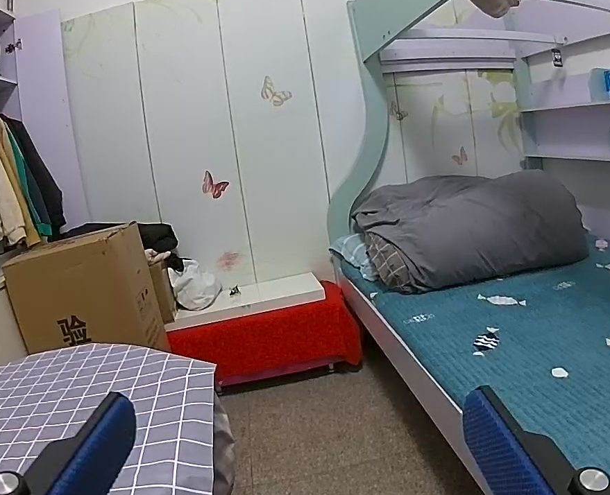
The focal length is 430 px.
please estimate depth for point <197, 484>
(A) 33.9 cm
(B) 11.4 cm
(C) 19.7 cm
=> A
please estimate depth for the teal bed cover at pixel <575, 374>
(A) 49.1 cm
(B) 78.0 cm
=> B
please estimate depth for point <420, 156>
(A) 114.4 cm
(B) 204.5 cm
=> B
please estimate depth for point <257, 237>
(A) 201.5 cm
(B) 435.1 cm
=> A
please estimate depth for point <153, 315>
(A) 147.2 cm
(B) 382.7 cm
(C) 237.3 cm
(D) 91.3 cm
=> A
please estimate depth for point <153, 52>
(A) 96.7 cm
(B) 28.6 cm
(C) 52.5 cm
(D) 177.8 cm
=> D
